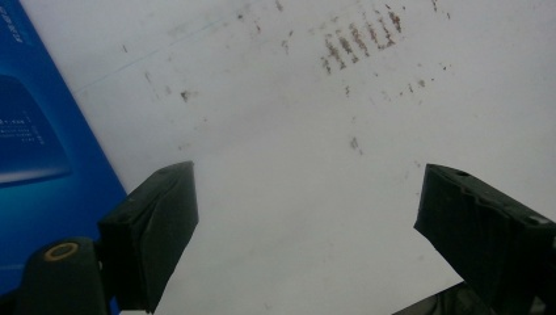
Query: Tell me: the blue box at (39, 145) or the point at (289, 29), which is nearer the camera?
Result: the blue box at (39, 145)
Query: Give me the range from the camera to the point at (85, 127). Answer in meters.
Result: 0.220 meters
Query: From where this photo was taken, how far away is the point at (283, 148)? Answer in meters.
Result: 0.239 meters
